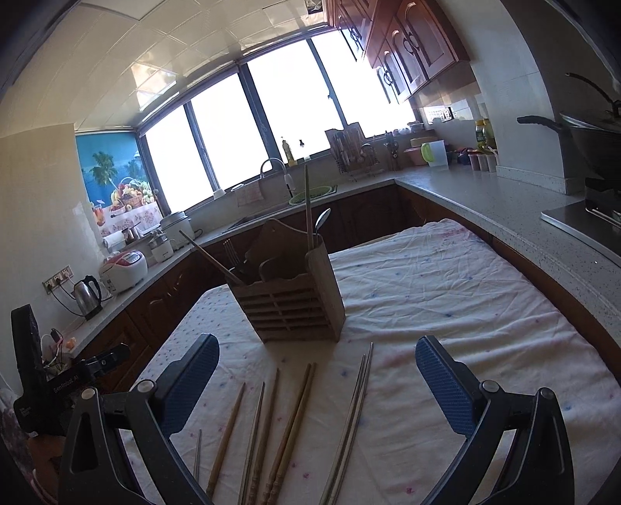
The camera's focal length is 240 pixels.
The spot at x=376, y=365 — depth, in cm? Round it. ~27cm
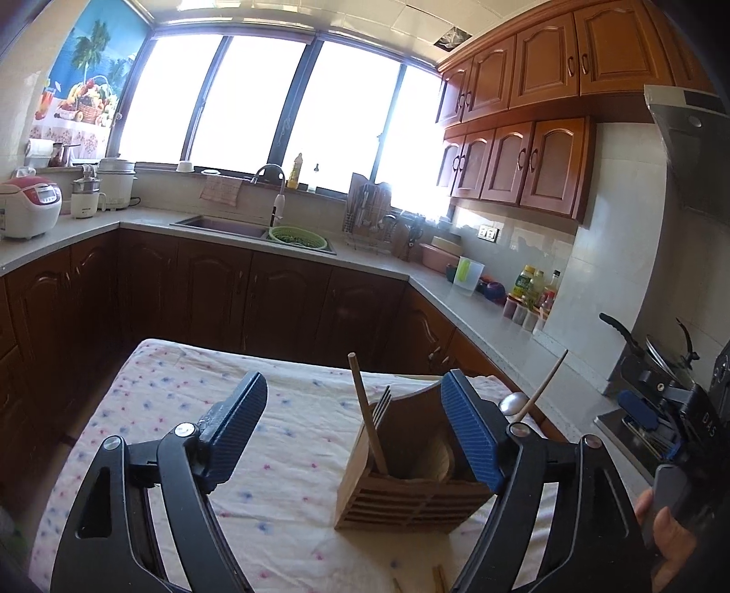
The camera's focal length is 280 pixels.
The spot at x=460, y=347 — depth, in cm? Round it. ~84cm
